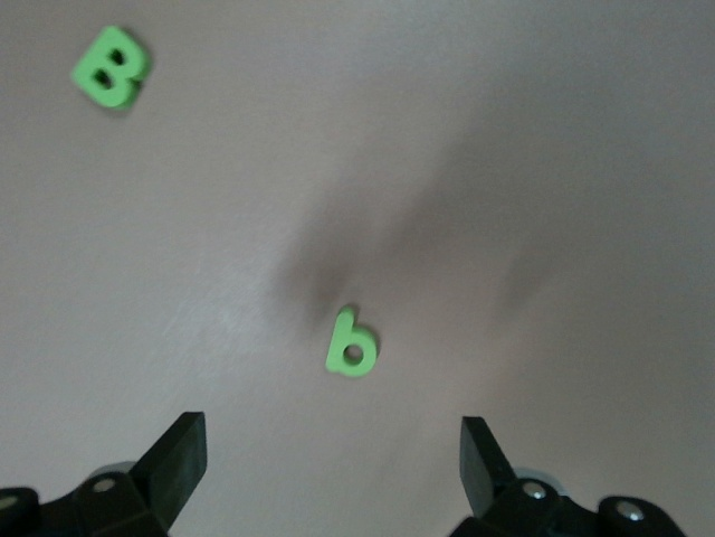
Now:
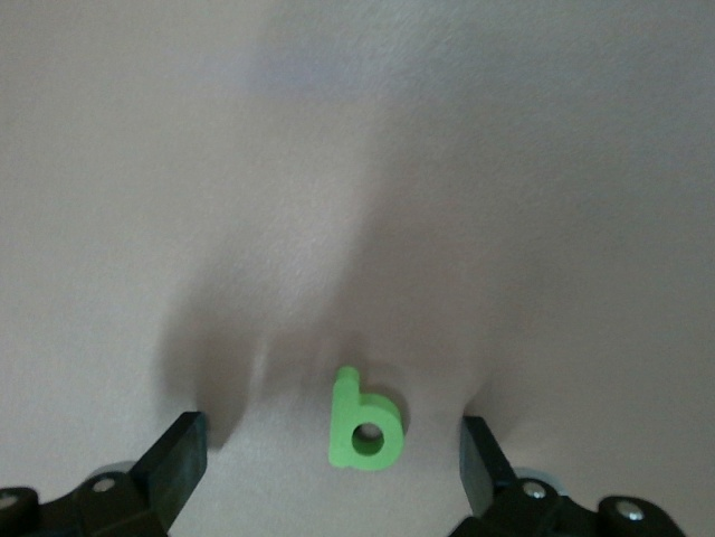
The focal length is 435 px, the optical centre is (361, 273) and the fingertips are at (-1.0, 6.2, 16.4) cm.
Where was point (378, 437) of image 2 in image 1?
[359, 357]
